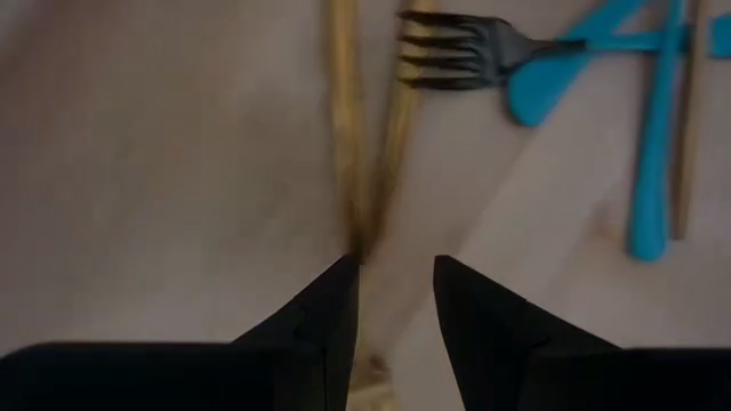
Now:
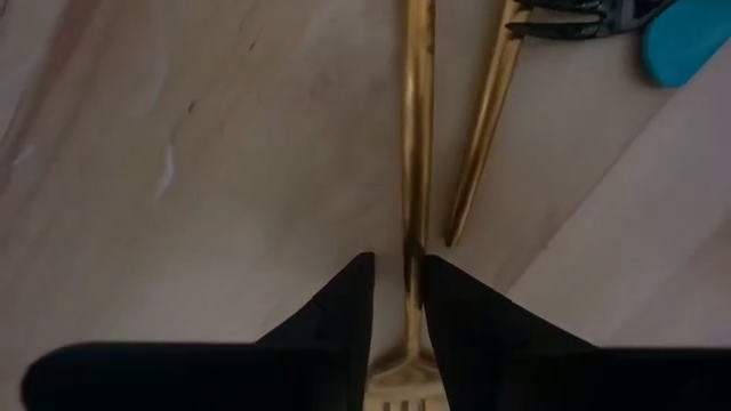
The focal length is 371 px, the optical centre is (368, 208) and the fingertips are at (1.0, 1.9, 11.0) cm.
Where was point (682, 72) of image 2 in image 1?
[538, 115]
